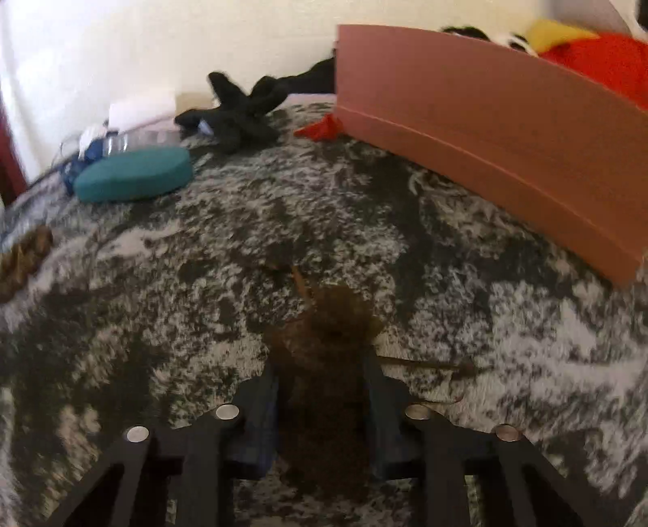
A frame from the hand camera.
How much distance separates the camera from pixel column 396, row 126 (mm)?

About 231 millimetres.

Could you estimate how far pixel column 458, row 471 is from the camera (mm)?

I'd say 44 millimetres.

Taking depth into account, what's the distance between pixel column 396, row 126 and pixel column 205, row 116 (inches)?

8.9 inches or so.

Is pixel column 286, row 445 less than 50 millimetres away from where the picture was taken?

Nope

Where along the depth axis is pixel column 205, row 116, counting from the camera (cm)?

I'd say 27.0 centimetres.

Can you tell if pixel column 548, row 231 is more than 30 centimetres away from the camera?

Nope

